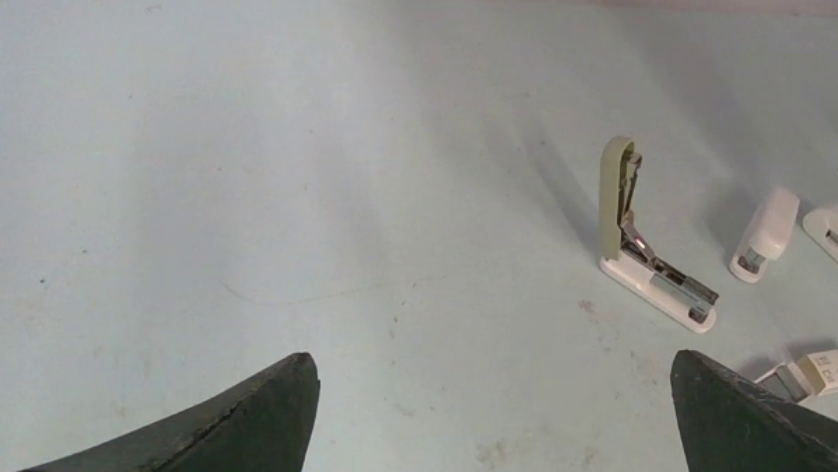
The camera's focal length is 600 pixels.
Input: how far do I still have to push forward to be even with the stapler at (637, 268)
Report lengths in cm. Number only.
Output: 24.2
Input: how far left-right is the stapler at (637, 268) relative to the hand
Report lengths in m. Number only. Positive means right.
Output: 0.112
